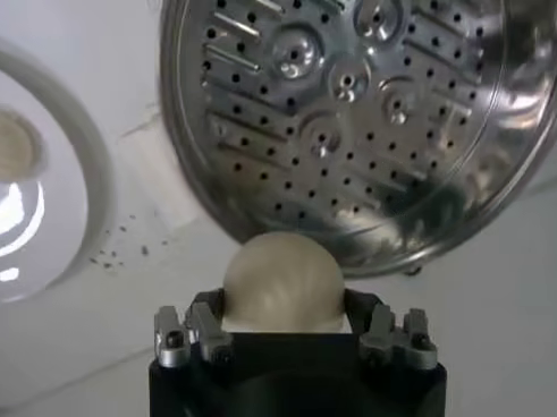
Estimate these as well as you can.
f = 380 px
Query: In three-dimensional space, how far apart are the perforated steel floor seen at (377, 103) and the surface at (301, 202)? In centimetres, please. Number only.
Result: 11.0
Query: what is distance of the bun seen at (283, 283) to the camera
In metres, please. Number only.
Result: 0.228
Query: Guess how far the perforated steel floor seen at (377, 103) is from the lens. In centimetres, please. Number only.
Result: 33.0
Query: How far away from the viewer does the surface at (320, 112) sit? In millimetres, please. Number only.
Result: 327
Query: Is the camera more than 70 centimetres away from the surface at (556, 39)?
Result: no
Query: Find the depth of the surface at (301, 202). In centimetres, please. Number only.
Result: 35.5
